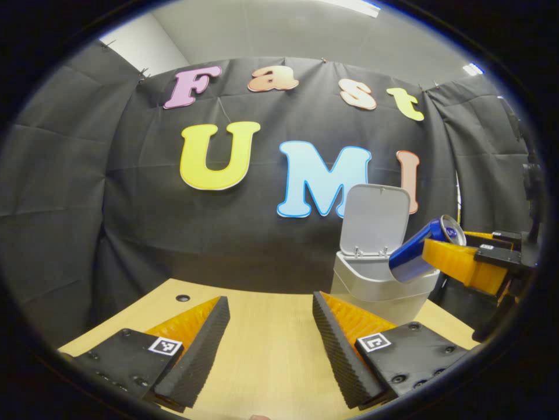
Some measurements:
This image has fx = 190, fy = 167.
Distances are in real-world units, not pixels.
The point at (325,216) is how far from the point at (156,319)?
Roughly 79.1cm.

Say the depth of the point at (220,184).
Roughly 73.7cm.

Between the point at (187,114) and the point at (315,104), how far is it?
Roughly 64.2cm.

